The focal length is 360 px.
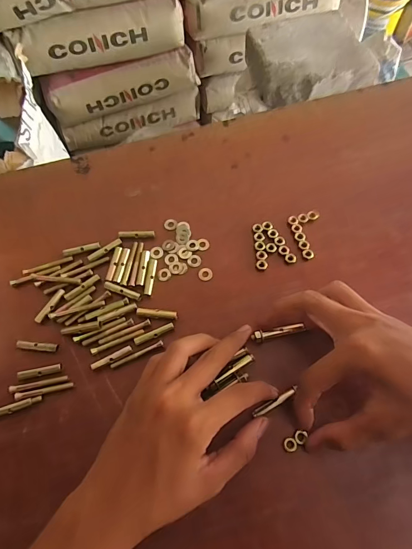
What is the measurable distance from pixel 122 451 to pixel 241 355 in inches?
4.67

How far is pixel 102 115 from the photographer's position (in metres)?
0.975

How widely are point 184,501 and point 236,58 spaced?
1.037m

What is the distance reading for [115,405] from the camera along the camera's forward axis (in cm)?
30.0

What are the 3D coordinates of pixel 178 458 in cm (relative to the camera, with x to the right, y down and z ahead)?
(-1.7, 11.9, 23.2)

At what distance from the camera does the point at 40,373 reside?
30.5cm

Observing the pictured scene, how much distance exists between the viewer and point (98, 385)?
306mm

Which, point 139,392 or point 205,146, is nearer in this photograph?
point 139,392

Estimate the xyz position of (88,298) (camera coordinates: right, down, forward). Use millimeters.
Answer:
(-110, 23, 335)

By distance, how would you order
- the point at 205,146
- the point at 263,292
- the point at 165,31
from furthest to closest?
1. the point at 165,31
2. the point at 205,146
3. the point at 263,292

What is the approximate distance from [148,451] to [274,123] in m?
0.373

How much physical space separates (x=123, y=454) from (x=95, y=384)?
0.080m

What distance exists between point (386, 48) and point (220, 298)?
722 mm

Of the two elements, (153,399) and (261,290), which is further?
(261,290)

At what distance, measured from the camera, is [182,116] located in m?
1.082

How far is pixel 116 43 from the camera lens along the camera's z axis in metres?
0.832

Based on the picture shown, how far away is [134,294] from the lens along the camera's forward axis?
334 millimetres

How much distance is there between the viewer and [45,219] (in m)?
0.394

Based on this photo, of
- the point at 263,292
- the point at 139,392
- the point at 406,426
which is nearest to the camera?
the point at 406,426

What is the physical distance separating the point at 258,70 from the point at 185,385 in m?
0.683

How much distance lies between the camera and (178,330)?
32.1 cm

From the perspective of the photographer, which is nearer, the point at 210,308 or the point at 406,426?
the point at 406,426

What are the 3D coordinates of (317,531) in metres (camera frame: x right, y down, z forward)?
(0.080, 0.184, 0.257)
